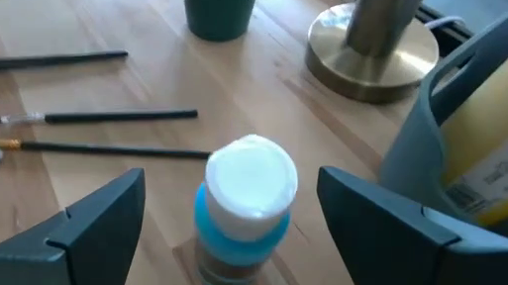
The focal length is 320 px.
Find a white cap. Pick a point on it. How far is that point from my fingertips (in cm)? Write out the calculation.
Where the fingertips would meet: pixel (238, 177), depth ≈ 10.9 cm
White cap: pixel (251, 168), depth ≈ 9.2 cm
Forward = object depth - fingertip depth = 9.2 - 10.9 = -1.7 cm
Right of the fingertips ≈ 0.2 cm
Down from the fingertips ≈ -0.5 cm
Straight-line distance = √(forward² + right² + down²) = √((-1.7)² + 0.2² + (-0.5)²) = 1.8 cm
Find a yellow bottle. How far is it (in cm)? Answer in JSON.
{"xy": [479, 129], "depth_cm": 13.4}
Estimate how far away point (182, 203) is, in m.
0.190
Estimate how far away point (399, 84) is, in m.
0.231
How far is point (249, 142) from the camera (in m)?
0.098
